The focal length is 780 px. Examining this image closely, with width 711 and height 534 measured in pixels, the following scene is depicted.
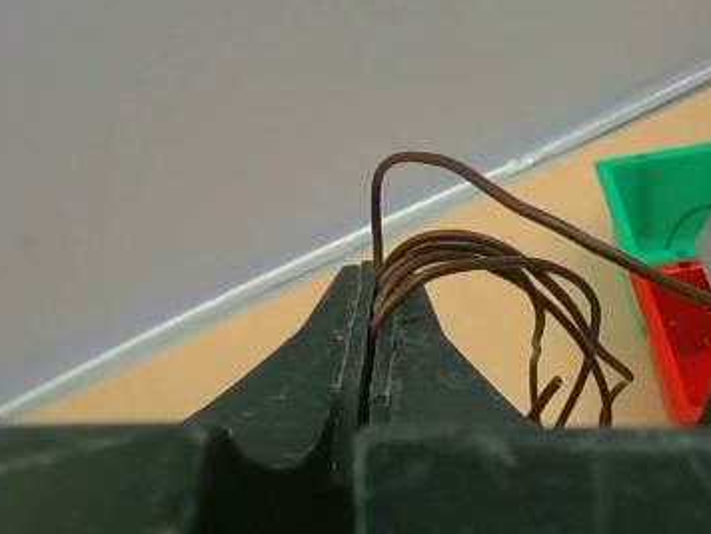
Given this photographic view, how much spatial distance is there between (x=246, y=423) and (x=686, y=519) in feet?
0.173

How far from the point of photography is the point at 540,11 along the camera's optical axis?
2.164 ft

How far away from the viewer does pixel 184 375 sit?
634 millimetres

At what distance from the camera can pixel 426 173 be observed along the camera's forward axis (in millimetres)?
709

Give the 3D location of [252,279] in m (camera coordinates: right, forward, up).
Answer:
(-0.089, 0.700, -0.009)

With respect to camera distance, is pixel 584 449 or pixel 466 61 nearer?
pixel 584 449

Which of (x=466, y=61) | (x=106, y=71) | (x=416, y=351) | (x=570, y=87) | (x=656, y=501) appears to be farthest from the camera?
(x=570, y=87)

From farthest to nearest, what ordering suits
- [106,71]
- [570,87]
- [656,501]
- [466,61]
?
[570,87] → [466,61] → [106,71] → [656,501]

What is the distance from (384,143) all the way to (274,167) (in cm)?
9.9

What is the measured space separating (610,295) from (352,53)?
10.86 inches

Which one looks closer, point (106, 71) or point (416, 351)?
point (416, 351)

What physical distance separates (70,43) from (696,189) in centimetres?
46.4

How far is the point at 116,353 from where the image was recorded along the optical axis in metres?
0.682

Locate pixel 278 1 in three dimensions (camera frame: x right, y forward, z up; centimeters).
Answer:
(-5.7, 57.3, 19.8)

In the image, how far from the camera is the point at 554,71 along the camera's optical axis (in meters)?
0.700

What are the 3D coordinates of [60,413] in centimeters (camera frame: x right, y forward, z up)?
(-23.0, 64.1, -11.3)

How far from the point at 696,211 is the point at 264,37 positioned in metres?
0.356

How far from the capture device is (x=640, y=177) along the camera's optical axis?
0.565 meters

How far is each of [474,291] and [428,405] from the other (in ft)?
1.771

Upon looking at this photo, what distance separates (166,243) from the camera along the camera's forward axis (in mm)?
653

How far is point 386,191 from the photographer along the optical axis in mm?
704

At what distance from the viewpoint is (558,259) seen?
620 millimetres

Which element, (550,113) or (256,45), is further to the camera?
(550,113)
